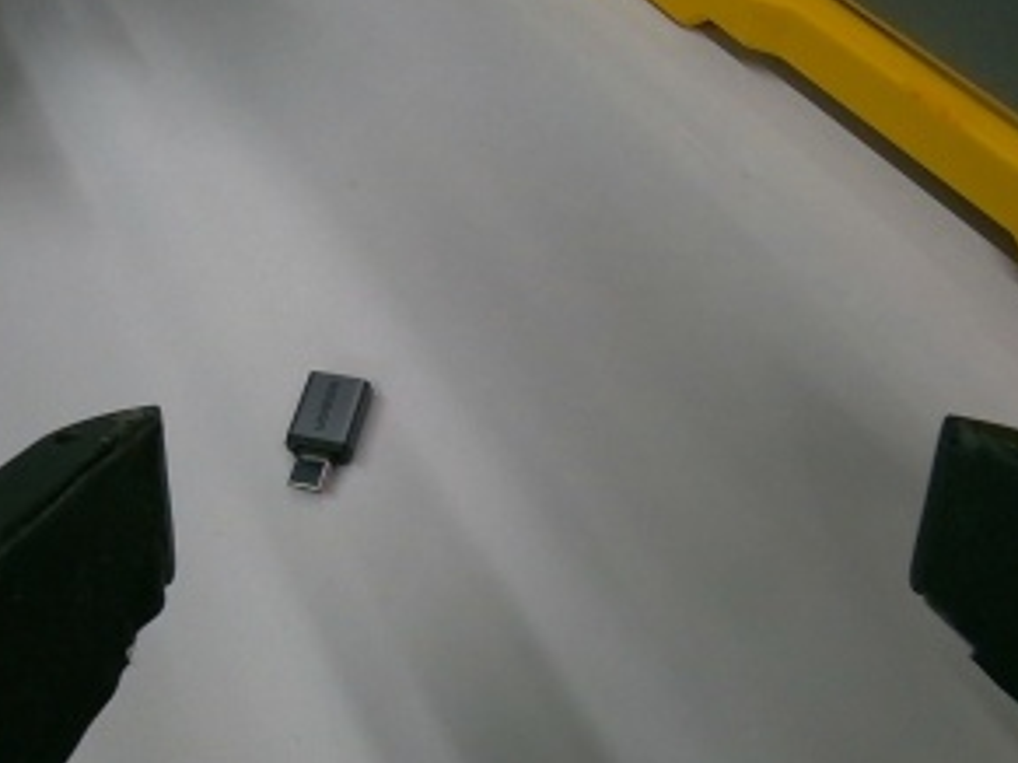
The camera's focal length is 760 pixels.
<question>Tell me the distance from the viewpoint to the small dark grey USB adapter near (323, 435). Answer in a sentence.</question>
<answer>In camera coordinates, the small dark grey USB adapter near (323, 435) has a depth of 0.165 m.</answer>
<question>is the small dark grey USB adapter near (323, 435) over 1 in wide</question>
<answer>No</answer>
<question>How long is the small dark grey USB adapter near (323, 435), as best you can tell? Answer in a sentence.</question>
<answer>The object referred to as the small dark grey USB adapter near (323, 435) is roughly 0.026 m long.</answer>
